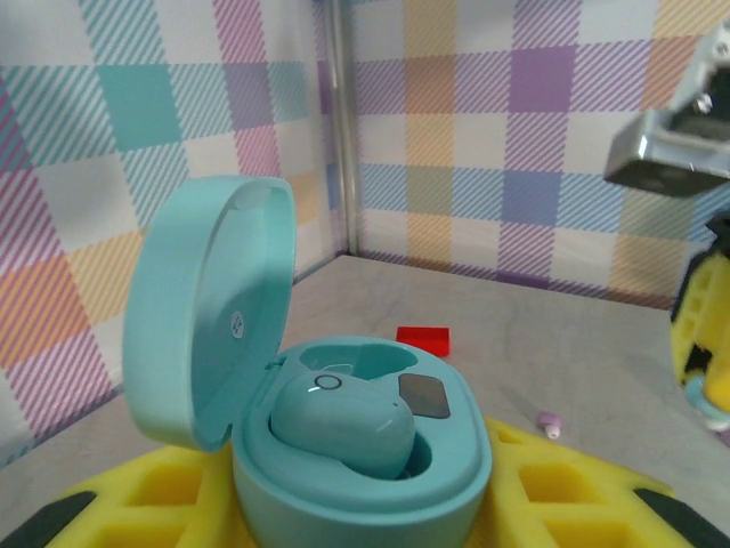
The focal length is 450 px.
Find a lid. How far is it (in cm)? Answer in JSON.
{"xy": [242, 284], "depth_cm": 8.7}
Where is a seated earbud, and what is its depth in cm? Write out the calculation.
Position in the image: (333, 416)
Edge pixels: (279, 394), (412, 446)
Size in pixels = √((412 - 279)² + (446 - 394)²) = 143 px
True size ≈ 2.0 cm
Distance from the camera = focal length × true size / size in pixels = 450 × 2.0 / 143 = 6.3 cm
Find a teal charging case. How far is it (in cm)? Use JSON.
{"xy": [207, 370], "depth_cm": 7.2}
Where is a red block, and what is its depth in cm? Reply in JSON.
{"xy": [431, 339], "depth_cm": 53.4}
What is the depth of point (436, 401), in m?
0.076
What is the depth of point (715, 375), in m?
0.173
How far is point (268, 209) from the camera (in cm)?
9.1
